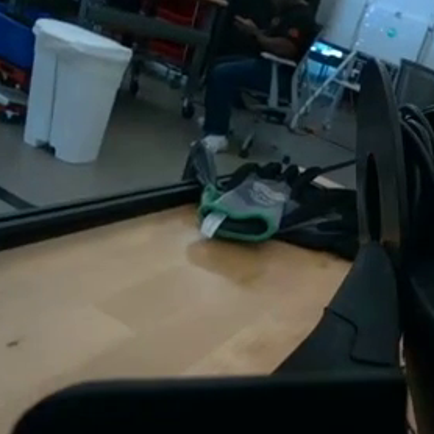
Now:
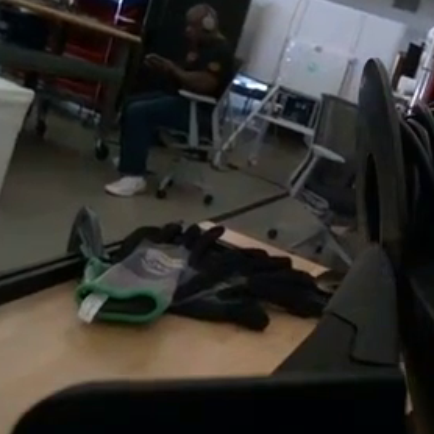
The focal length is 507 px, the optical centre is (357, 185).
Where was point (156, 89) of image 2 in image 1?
[240, 52]
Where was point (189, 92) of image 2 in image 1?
[271, 55]
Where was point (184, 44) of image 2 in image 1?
[269, 9]
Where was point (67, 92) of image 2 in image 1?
[158, 54]
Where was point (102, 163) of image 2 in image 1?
[188, 121]
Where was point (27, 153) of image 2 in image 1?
[123, 110]
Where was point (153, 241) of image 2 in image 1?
[259, 175]
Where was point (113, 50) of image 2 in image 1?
[199, 14]
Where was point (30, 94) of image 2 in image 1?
[129, 53]
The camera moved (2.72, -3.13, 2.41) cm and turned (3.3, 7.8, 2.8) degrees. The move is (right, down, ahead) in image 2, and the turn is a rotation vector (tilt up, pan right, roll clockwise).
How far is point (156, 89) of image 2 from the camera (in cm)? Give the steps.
Same point in image 1: (240, 52)
Lens distortion: small
Corrected for the turn = (240, 52) rotated by (-3.3, -7.8, -2.8) degrees = (161, 86)
Disparity in x = 161 - 156 = 5 px, too small to triangulate
Depth by eye ~ 368.4 cm
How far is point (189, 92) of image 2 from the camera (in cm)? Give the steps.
Same point in image 1: (271, 55)
Lens distortion: small
Corrected for the turn = (271, 55) rotated by (-3.3, -7.8, -2.8) degrees = (194, 88)
Disparity in x = 194 - 189 = 5 px, too small to triangulate
Depth by eye ~ 365.9 cm
